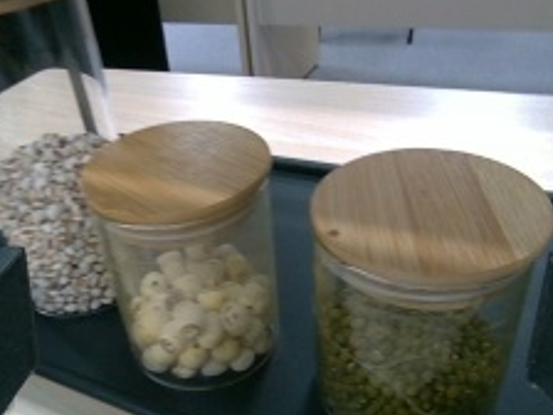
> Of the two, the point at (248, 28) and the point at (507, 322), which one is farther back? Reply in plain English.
Of the point at (248, 28) and the point at (507, 322), the one farther from the camera is the point at (248, 28).
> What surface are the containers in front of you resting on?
A dark tray.
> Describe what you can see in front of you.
Two clear jars with round wooden lids stand on a dark tray, one holding pale, rounded pieces and the other filled with small green beans or grains. To the left is another clear container with pale, speckled grains. Behind them is a light wood-toned surface, with a grey floor beyond it.
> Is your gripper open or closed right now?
It looks open.
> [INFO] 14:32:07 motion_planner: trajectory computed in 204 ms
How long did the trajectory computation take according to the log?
The trajectory was computed in 204 ms.
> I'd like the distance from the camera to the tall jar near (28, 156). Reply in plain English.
Measured from the camera, the tall jar near (28, 156) is 22 cm away.
